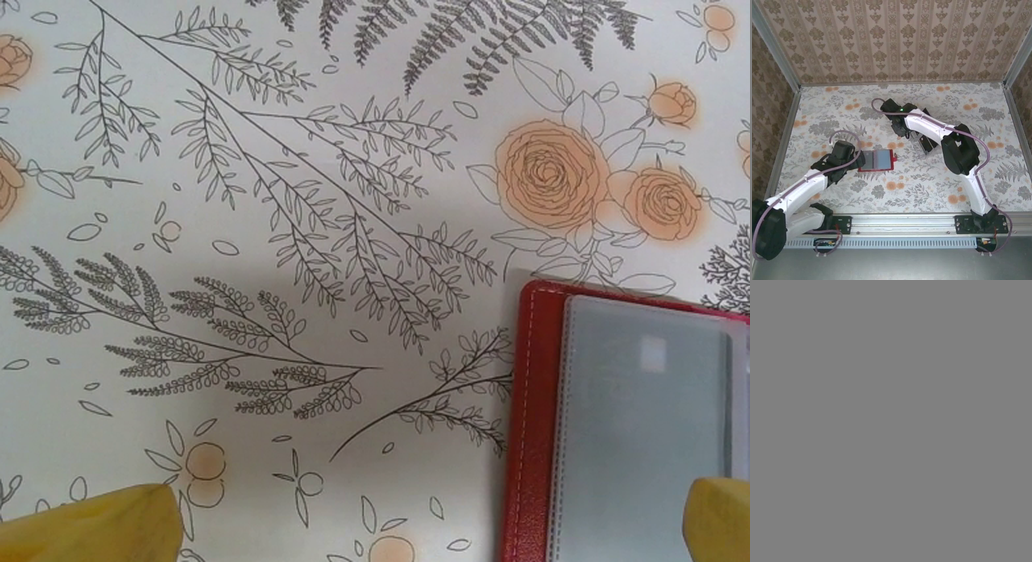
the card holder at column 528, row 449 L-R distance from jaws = 1 inch right
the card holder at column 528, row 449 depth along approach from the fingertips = 2 inches
